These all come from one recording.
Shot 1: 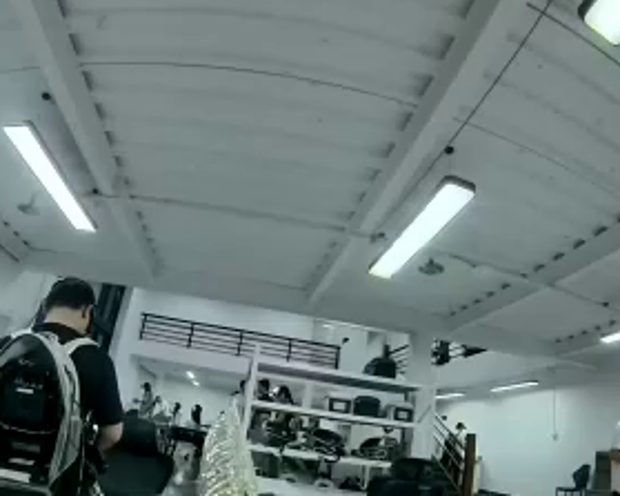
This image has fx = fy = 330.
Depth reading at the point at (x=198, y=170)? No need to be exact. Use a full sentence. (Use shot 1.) The distance between the camera and the point at (x=198, y=170) comes out to 2.6 metres.
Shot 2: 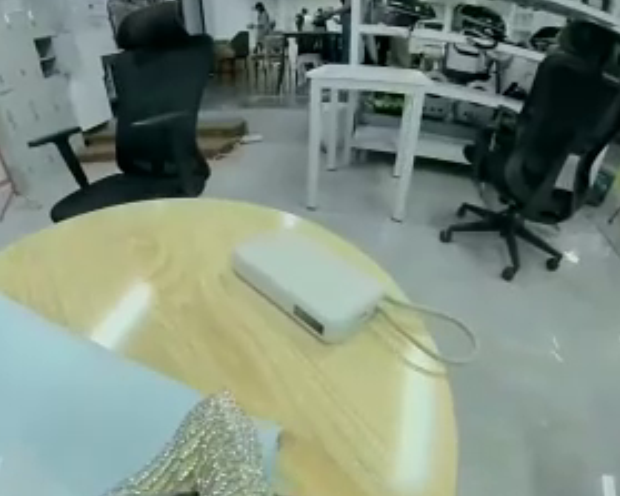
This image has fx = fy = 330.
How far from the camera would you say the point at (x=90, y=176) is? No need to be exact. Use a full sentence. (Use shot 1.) The camera sees the point at (x=90, y=176) at a depth of 2.6 metres.
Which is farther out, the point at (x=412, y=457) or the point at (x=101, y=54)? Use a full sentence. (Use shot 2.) Comparing the point at (x=101, y=54) and the point at (x=412, y=457), the more distant object is the point at (x=101, y=54).
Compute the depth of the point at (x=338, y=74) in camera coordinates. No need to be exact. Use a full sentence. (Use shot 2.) The distance between the camera and the point at (x=338, y=74) comes out to 1.9 metres.
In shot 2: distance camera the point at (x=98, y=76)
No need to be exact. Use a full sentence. From the look of it, the point at (x=98, y=76) is 3.6 metres from the camera.
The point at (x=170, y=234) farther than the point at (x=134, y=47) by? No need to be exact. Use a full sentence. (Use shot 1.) The depth of the point at (x=170, y=234) exceeds that of the point at (x=134, y=47) by 1.8 metres.
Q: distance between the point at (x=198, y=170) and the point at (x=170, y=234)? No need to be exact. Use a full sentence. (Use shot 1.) The point at (x=170, y=234) lies at a distance from the point at (x=198, y=170) of about 1.2 metres.
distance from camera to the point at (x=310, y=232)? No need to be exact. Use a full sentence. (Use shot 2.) The estimated depth of the point at (x=310, y=232) from the camera is 0.4 metres.
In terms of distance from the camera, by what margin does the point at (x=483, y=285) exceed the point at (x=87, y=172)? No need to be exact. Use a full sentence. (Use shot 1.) Relative to the point at (x=87, y=172), the point at (x=483, y=285) is further back by 1.2 metres.
